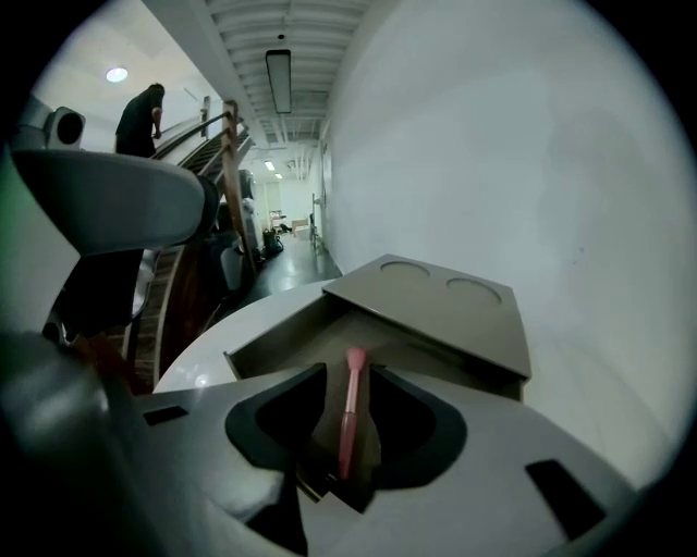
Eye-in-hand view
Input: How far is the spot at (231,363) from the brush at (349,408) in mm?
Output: Just about 110 millimetres.
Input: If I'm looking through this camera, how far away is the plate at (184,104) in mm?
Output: I can't spot any plate.
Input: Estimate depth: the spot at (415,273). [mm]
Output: 245 millimetres from the camera.
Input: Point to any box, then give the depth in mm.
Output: (436,306), 169 millimetres
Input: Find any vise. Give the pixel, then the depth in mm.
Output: No vise in view, so I can't say.
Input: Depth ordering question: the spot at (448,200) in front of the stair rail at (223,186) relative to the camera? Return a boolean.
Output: True
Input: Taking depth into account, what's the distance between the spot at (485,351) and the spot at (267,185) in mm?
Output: They're about 4695 millimetres apart.
